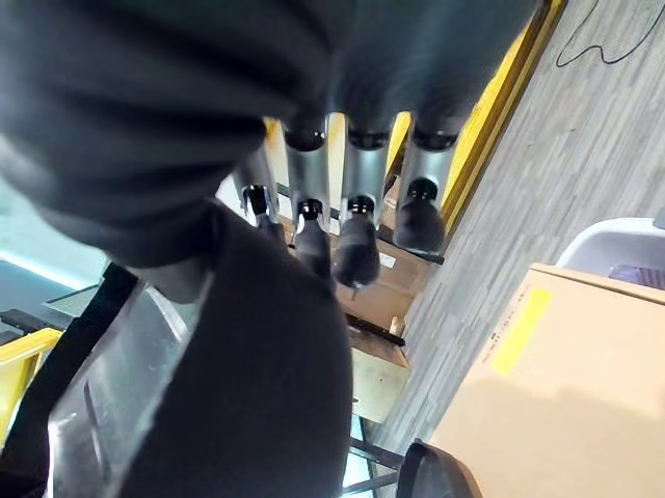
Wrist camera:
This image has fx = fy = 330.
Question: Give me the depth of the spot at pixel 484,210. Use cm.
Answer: About 165 cm.

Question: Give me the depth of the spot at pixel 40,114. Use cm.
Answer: About 5 cm.

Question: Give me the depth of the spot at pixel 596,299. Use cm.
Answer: About 30 cm.

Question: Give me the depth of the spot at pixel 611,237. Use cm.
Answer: About 37 cm.

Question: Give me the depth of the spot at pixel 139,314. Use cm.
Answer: About 10 cm.

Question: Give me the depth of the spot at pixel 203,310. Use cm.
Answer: About 6 cm.

